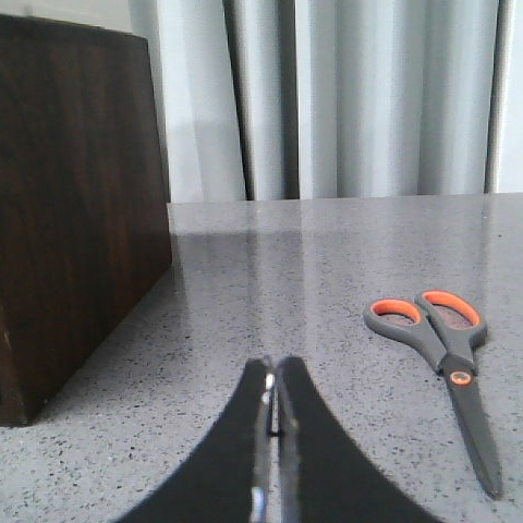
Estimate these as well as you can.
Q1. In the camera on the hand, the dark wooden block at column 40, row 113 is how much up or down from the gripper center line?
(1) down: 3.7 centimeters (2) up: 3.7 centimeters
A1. 2

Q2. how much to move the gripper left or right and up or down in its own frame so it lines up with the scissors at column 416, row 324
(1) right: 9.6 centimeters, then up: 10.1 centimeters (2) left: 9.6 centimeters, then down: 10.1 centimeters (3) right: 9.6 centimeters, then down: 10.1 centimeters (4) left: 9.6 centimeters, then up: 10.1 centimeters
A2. 3

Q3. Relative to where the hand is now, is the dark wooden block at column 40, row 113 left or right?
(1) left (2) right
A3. 1

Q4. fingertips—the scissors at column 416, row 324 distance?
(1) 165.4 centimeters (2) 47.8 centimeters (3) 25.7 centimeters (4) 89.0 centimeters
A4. 3

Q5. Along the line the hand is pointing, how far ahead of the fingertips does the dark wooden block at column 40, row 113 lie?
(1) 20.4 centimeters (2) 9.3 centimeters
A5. 1

